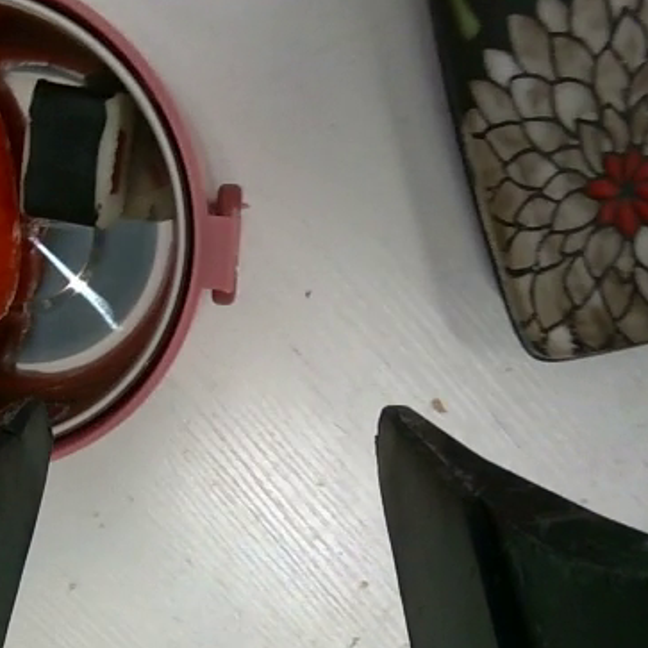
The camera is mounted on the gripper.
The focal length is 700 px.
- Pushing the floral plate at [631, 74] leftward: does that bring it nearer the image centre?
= yes
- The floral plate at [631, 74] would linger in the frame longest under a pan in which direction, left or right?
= right
